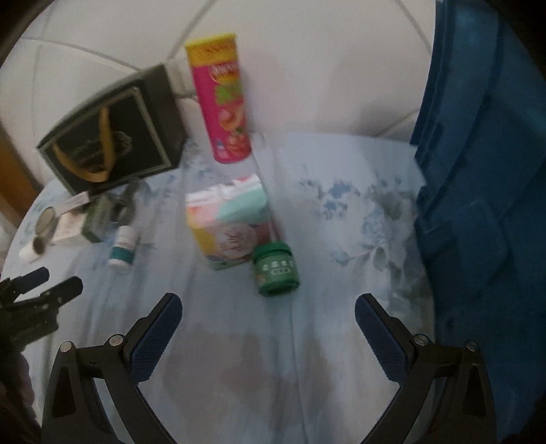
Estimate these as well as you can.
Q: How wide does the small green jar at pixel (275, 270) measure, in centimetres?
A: About 4.0 centimetres, judging by the image.
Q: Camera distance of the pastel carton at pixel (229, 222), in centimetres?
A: 17.4 centimetres from the camera.
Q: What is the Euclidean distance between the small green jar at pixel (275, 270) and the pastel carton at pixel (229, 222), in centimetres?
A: Looks like 6.0 centimetres.
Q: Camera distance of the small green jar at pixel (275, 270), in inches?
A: Close to 7.5 inches.
